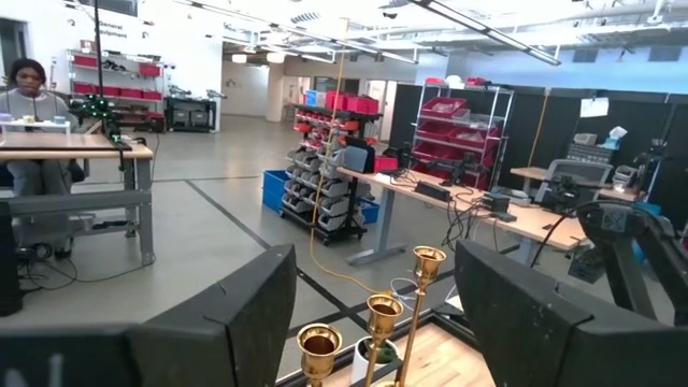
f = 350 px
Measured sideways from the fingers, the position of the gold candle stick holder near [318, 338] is 3 cm left.
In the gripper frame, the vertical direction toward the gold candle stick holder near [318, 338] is down.
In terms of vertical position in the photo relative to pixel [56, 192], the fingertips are further down.
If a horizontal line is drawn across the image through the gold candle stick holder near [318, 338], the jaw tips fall above it.
